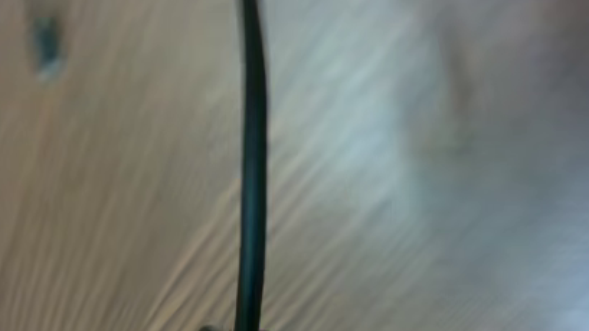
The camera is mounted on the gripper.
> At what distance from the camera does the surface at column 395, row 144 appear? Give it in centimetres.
22 centimetres.
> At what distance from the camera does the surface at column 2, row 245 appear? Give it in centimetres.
33 centimetres.
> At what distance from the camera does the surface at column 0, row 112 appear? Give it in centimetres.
29 centimetres.
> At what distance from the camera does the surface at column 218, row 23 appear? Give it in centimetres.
23 centimetres.
